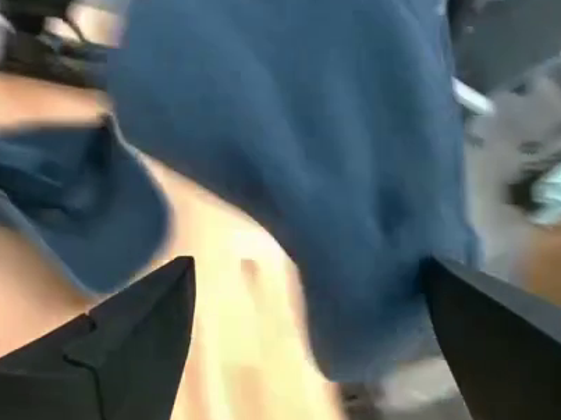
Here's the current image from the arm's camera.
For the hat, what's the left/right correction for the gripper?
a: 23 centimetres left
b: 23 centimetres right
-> a: 23 centimetres left
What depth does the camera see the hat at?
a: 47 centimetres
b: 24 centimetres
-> a: 47 centimetres
